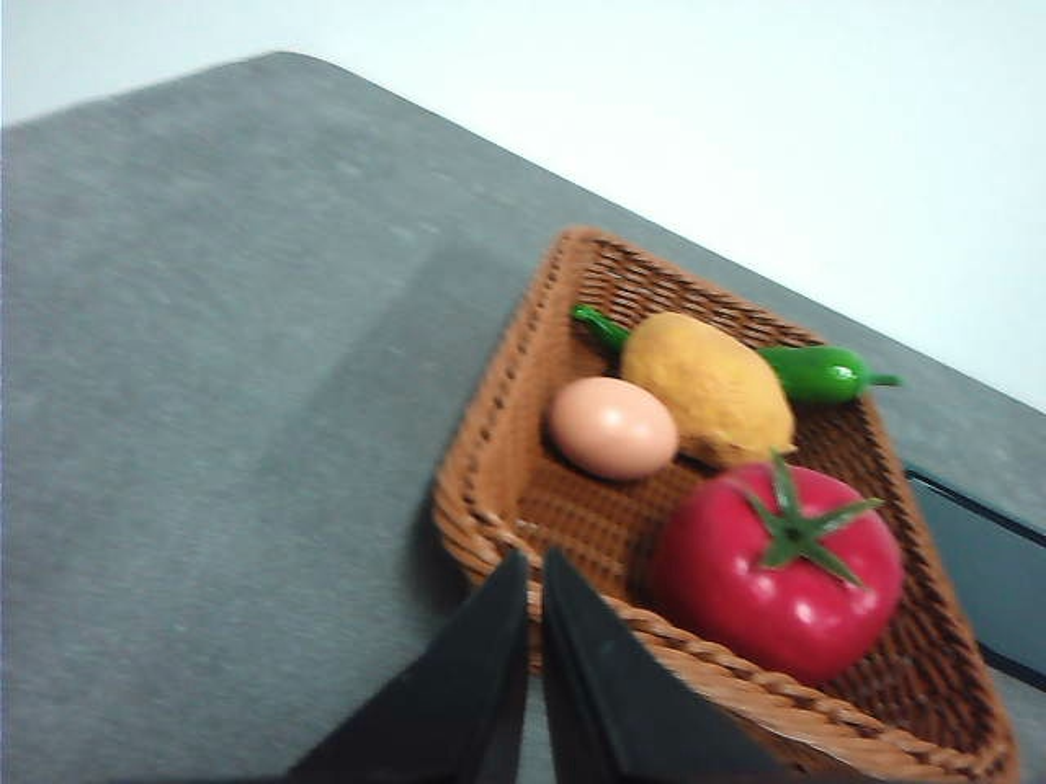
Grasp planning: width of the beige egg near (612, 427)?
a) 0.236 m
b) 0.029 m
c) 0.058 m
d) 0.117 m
c
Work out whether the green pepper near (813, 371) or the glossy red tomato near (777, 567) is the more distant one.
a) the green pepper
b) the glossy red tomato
a
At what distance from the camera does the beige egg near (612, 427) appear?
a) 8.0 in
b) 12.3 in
b
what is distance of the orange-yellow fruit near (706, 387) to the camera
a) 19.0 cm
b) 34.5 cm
b
